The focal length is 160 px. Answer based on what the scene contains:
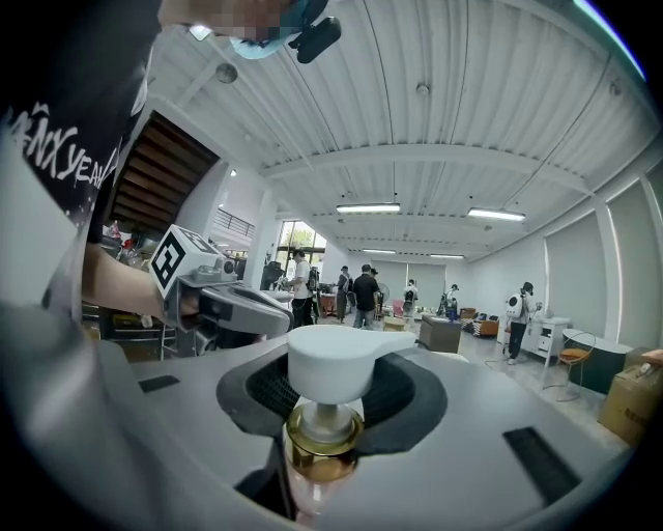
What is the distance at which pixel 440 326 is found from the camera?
2025 mm

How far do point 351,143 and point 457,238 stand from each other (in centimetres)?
440.3

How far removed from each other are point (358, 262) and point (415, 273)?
2.157m

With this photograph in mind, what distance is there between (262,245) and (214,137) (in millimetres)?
1872

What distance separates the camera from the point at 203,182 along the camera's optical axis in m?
2.295

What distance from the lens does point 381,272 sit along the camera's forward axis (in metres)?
5.653

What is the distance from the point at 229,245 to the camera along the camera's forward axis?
8535mm

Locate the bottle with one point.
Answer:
(323, 441)

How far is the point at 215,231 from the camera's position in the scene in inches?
292.10

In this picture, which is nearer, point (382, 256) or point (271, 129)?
point (271, 129)

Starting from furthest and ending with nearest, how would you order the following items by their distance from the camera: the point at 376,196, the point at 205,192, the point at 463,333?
the point at 463,333
the point at 376,196
the point at 205,192

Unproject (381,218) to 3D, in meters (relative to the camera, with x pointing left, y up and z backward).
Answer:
(-1.226, 1.057, -3.707)

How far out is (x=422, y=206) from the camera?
10.029 feet

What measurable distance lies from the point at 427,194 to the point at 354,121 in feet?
6.302

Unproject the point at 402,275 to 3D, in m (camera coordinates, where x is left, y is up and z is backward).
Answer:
(-2.560, -0.523, -5.410)

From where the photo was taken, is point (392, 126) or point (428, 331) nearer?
point (392, 126)

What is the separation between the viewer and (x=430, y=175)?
2.108 metres

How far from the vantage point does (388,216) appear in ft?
11.954
